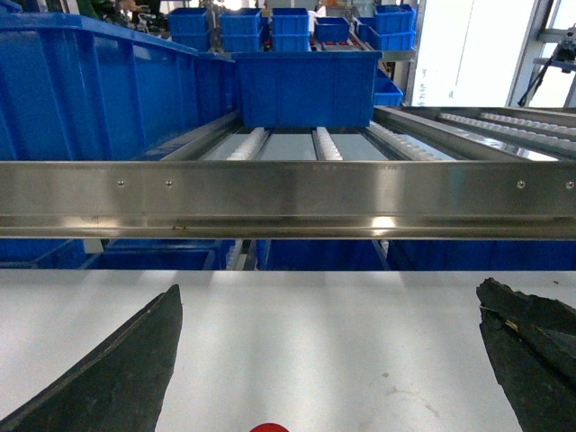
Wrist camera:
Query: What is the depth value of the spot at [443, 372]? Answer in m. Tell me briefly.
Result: The spot at [443, 372] has a depth from the camera of 0.376 m.
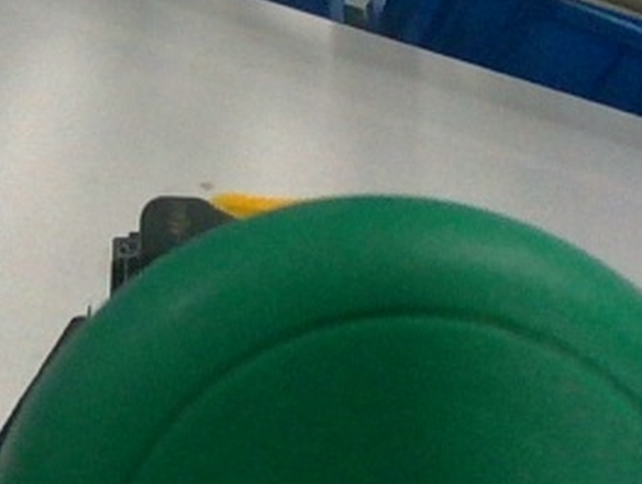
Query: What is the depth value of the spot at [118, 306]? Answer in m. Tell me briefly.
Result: The spot at [118, 306] has a depth from the camera of 0.075 m.
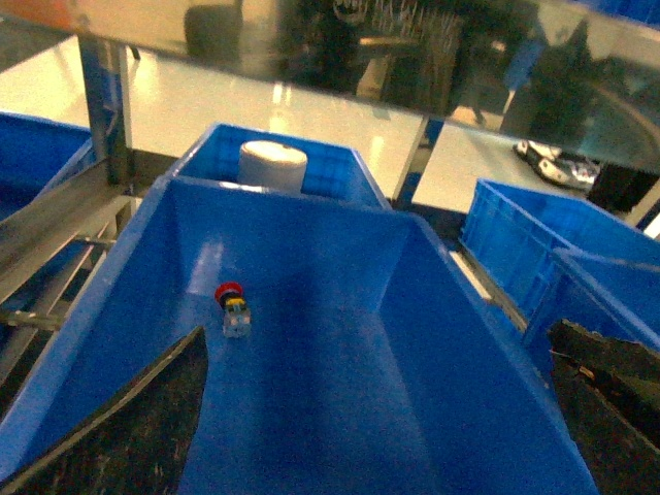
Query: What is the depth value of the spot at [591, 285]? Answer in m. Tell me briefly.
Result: The spot at [591, 285] has a depth from the camera of 0.553 m.
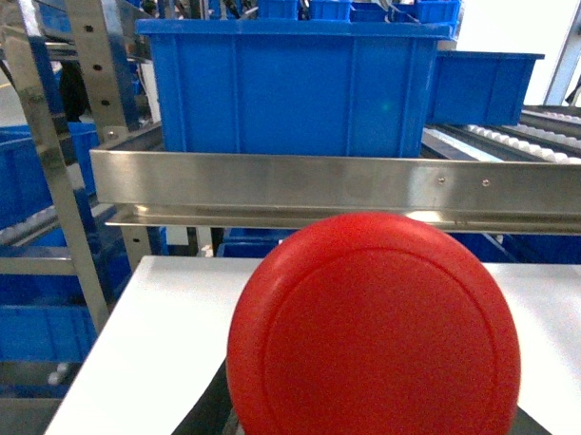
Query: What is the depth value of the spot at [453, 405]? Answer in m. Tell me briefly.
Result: The spot at [453, 405] has a depth from the camera of 0.066 m.
